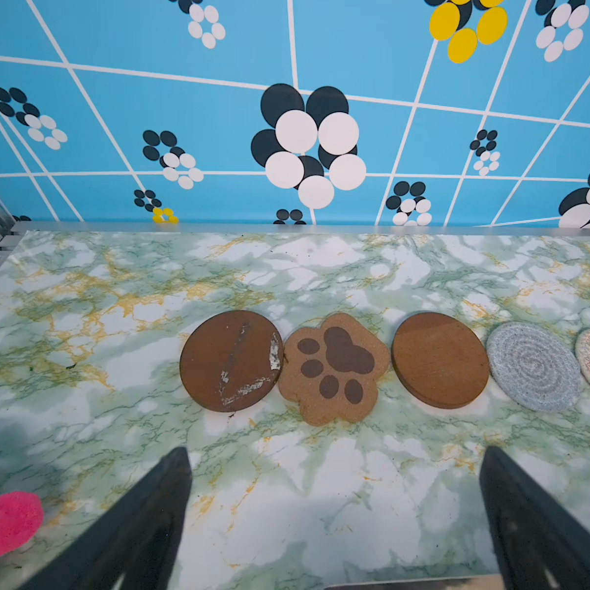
**Question:** Am I right that the scuffed brown disc at (x=232, y=351) is wider than 26 centimeters? Answer yes or no.
**Answer:** No

**Question:** Let me know the depth of the scuffed brown disc at (x=232, y=351).
**Answer:** Roughly 37.3 centimeters from the viewpoint.

